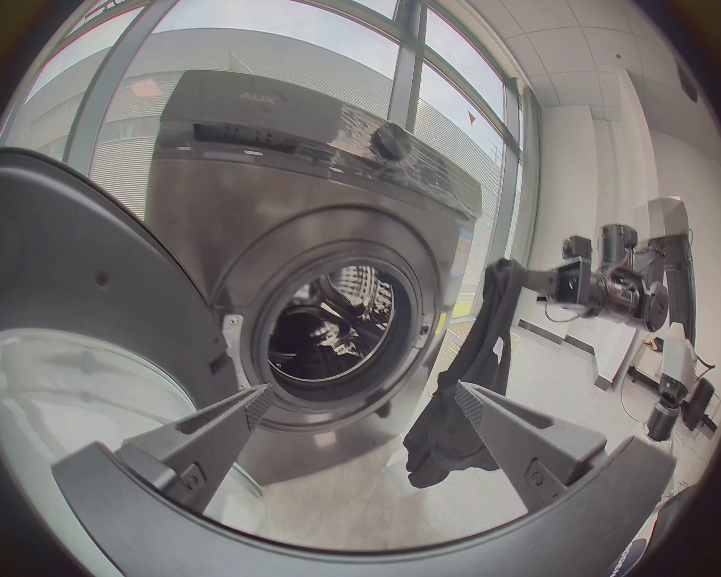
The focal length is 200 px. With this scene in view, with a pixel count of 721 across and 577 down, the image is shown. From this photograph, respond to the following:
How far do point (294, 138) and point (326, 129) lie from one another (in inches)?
1.75

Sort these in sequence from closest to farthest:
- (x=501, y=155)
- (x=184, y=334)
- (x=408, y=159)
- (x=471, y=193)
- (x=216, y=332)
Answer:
1. (x=184, y=334)
2. (x=216, y=332)
3. (x=408, y=159)
4. (x=471, y=193)
5. (x=501, y=155)

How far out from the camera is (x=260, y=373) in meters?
0.27

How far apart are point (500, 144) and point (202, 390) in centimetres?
245.9

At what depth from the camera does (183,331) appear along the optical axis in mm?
134

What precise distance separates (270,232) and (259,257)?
33 mm

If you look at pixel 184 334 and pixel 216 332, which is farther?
pixel 216 332

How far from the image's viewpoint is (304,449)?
0.36 metres

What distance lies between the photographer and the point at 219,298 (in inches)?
8.27

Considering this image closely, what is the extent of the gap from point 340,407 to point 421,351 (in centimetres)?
22.9

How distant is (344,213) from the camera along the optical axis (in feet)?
0.84

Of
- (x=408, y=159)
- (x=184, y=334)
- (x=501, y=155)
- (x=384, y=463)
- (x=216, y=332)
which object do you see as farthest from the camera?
(x=501, y=155)

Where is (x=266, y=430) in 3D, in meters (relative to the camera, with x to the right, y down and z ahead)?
(-0.174, 0.268, 0.294)

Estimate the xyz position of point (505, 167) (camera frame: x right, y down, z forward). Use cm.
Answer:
(142.1, -116.8, 144.7)

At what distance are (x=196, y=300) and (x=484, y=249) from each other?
2.06 meters

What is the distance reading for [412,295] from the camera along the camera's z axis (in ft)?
1.25

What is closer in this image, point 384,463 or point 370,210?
point 370,210

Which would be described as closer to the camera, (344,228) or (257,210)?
(257,210)

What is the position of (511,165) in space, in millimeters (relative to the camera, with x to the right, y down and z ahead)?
(1523, -1221, 1450)

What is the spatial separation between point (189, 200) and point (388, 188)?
0.26 metres

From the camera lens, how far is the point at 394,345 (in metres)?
0.43

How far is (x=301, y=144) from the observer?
0.632 feet

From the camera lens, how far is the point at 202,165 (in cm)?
15.4
